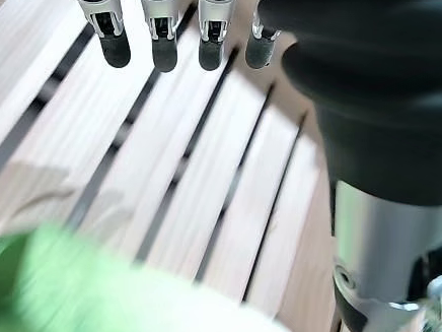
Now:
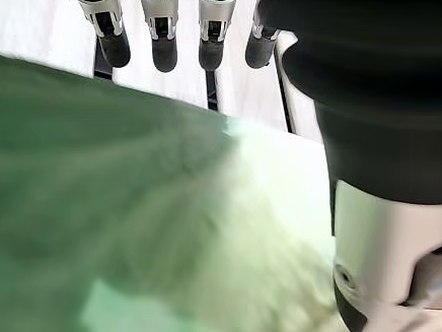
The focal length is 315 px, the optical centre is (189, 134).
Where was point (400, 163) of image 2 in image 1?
on the gripper
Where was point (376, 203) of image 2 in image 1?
on the gripper
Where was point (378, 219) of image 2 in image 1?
on the gripper
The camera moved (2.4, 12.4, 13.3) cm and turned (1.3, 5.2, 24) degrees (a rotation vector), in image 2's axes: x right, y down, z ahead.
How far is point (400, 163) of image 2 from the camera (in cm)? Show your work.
Match in image 1: it moves with the camera, so can't triangulate
Depth ~ 7.2 cm
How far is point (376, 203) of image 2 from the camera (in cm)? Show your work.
Match in image 1: it moves with the camera, so can't triangulate
Depth ~ 8.0 cm
